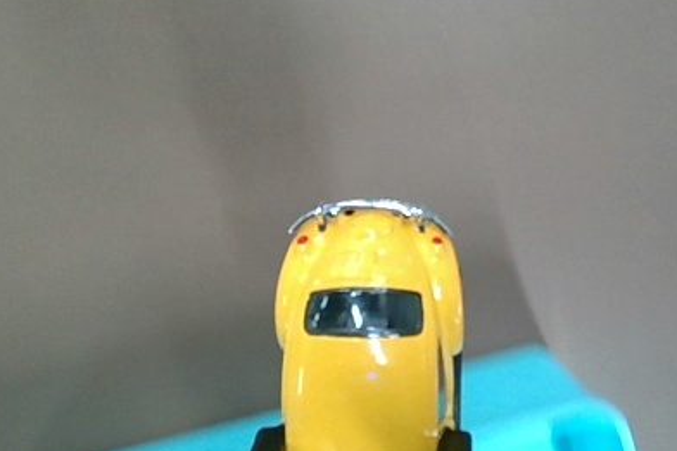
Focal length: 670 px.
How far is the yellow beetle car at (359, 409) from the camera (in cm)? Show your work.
Actual span ~ 4.2 cm
Endpoints: (282, 409), (458, 409)
Span in the image = 458 - 282 = 176 px
Distance from the camera = focal length * actual span / span in the image = 670 * 4.2 / 176 = 16.0 cm
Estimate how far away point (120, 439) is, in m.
0.34
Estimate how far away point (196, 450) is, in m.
0.32
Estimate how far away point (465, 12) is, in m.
0.32
